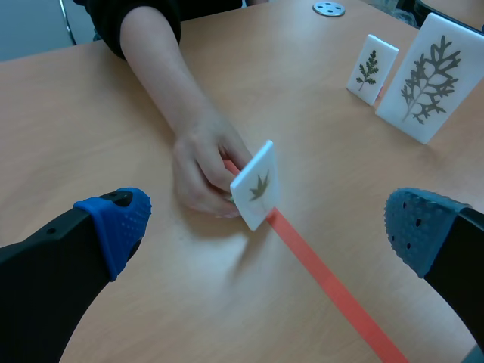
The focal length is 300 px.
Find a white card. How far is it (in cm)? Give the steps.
Location: (441, 69)
Endpoints: (407, 133), (465, 28)
Size in the image = √((465 - 407)² + (133 - 28)²) = 120 px
True size ≈ 14.7 cm
Distance = focal length · true size / size in the image = 300 · 14.7 / 120 = 36.8 cm
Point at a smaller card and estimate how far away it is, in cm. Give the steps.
Location: (376, 58)
Endpoints: (358, 96), (384, 42)
Size in the image = √((384 - 358)² + (96 - 42)²) = 60 px
True size ≈ 8.8 cm
Distance = focal length · true size / size in the image = 300 · 8.8 / 60 = 44.0 cm
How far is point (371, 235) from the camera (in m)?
0.328
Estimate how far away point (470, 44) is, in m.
0.335
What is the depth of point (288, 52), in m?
0.531
